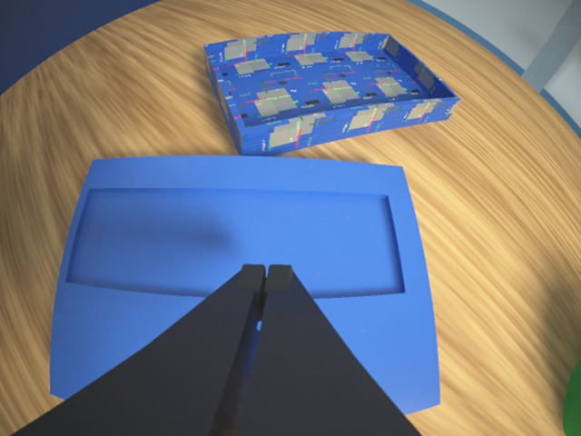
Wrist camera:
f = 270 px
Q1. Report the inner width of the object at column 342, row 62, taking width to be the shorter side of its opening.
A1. about 0.10 m

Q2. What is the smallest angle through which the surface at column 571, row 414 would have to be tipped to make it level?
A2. about 82°

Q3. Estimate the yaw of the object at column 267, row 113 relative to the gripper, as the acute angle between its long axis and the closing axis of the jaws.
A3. about 24°

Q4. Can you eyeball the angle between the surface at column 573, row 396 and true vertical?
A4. about 8°

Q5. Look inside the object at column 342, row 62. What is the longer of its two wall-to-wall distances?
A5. about 0.19 m

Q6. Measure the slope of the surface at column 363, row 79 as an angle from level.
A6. about 0°

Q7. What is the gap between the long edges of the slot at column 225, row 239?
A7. about 0.05 m

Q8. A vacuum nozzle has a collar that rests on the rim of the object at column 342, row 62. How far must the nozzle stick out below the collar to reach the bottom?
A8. about 0.02 m

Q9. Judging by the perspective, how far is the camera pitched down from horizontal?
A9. about 63°

